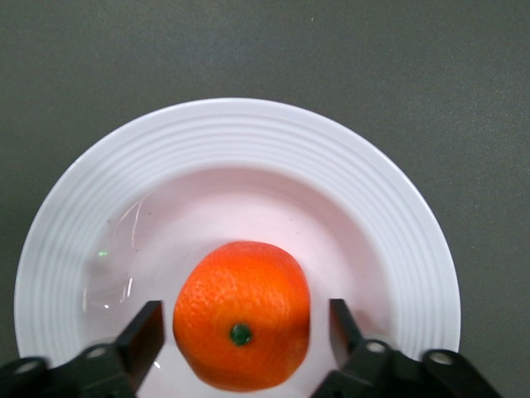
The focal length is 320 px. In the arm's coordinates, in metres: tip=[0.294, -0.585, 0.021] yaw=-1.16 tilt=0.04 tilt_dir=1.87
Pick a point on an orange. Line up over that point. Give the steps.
Orange: at (242, 313)
Where the gripper would land: (247, 323)
Gap right in the image ≈ 0.002 m
Gap up in the image ≈ 0.021 m
Image right, in the arm's axes = (cos(yaw), sin(yaw)) = (cos(-1.16), sin(-1.16)) = (0.399, -0.917)
Image up, in the arm's axes = (-sin(yaw), cos(yaw)) = (0.917, 0.399)
Move = gap right × image right + gap up × image up = 0.002 × (0.399, -0.917) + 0.021 × (0.917, 0.399) = (0.020, 0.007) m
New position = tip + move = (0.294, -0.585) + (0.020, 0.007) = (0.314, -0.578) m
Length of the move = √(0.020² + 0.007²) = 0.021 m
Lined up before the move (within 0.02 m)? 0.021 ≥ 0.02, so no
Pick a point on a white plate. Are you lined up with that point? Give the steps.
White plate: at (195, 176)
Where the gripper would land: (247, 323)
Gap right in the image ≈ -0.025 m
Gap up in the image ≈ 0.076 m
Image right, in the arm's axes = (cos(yaw), sin(yaw)) = (cos(-1.16), sin(-1.16)) = (0.399, -0.917)
Image up, in the arm's axes = (-sin(yaw), cos(yaw)) = (0.917, 0.399)
Move = gap right × image right + gap up × image up = -0.025 × (0.399, -0.917) + 0.076 × (0.917, 0.399) = (0.060, 0.053) m
New position = tip + move = (0.294, -0.585) + (0.060, 0.053) = (0.354, -0.532) m
Length of the move = √(0.060² + 0.053²) = 0.080 m
Lined up (within 0.02 m)? 0.080 ≥ 0.02, so no
